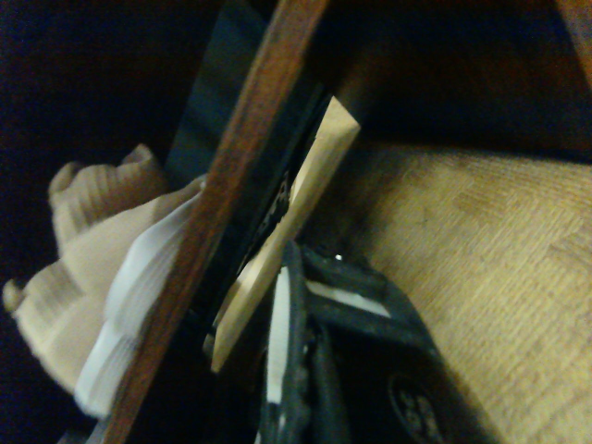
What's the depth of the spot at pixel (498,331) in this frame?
10.9 cm.
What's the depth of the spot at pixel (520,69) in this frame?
9.5 cm.
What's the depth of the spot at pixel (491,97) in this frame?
12.0 cm.
